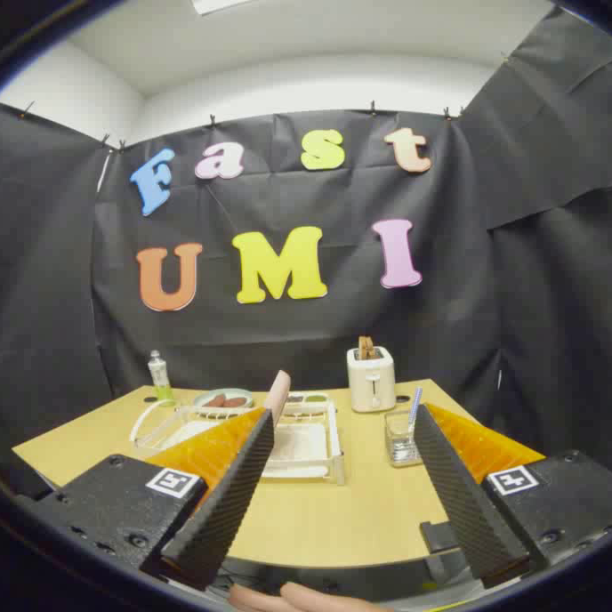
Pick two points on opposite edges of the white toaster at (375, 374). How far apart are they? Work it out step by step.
True size ~ 12.1 cm
Edges: (348, 377), (394, 372)
Size in pixels = sqrt((394 - 348)**2 + (377 - 372)**2) = 46 px
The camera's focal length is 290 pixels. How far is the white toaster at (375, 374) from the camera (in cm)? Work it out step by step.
Distance from the camera = focal length * true size / size in pixels = 290 * 12.1 / 46 = 76.3 cm
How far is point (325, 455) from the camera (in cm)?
49.1
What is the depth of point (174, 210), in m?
1.01
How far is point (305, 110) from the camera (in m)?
1.12
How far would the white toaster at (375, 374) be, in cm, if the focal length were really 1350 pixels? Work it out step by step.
Distance from the camera = focal length * true size / size in pixels = 1350 * 12.1 / 46 = 355.1 cm
